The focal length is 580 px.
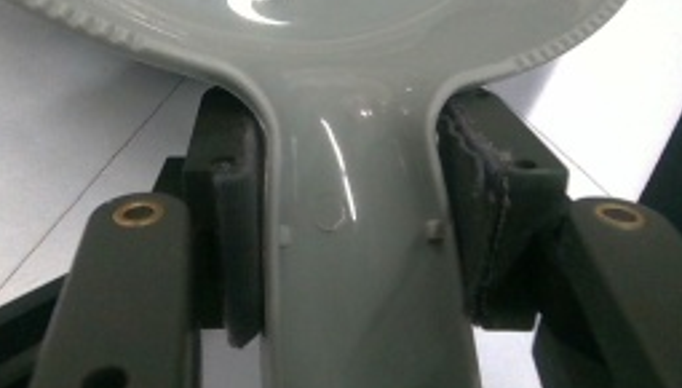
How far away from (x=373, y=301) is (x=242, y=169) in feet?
0.090

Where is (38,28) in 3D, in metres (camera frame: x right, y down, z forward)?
(-0.059, -0.032, 0.109)

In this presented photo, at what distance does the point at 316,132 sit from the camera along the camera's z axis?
94 mm

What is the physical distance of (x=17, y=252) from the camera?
102 mm

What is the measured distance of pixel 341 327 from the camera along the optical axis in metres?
0.084

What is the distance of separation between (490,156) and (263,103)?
3.5 centimetres

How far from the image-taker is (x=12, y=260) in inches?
3.99

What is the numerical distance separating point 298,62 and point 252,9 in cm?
1.9

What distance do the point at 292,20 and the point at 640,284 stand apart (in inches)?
3.18

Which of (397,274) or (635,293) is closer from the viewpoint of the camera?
(635,293)

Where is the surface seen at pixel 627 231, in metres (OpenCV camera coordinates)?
(0.036, 0.005, 0.076)

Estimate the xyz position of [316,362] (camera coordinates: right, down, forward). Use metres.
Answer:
(-0.004, 0.024, 0.083)

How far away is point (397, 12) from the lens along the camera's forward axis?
4.95 inches

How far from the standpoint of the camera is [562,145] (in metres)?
0.148

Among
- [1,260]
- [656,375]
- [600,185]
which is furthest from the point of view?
[600,185]

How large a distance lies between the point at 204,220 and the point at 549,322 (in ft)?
0.161

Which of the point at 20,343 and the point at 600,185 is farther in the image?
the point at 600,185

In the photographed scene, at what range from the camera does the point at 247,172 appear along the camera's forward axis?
78mm

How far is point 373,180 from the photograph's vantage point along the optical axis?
0.301ft

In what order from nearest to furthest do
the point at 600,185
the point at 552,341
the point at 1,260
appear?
the point at 552,341 → the point at 1,260 → the point at 600,185

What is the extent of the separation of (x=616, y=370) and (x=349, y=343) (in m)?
0.035

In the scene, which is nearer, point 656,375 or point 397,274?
point 656,375

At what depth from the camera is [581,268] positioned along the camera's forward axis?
73mm
